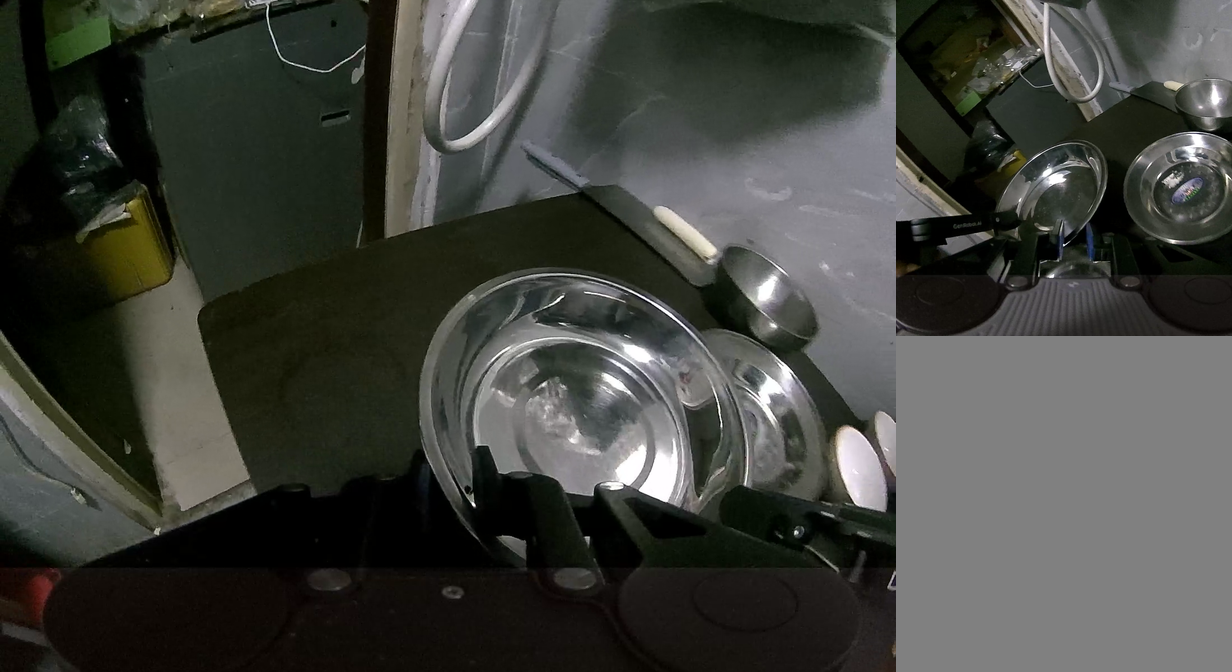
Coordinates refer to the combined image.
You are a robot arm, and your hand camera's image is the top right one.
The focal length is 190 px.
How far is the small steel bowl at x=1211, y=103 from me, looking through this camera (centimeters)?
Roughly 21.6 cm from the viewpoint.
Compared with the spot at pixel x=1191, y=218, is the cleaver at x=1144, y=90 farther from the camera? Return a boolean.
true
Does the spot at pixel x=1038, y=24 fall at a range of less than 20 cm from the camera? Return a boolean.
false
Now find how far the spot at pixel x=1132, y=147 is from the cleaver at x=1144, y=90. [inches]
I'd say 7.1 in.
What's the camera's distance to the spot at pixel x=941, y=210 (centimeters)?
Maybe 71.5 cm.
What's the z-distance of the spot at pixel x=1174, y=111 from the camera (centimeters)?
Somewhere near 28.1 cm.
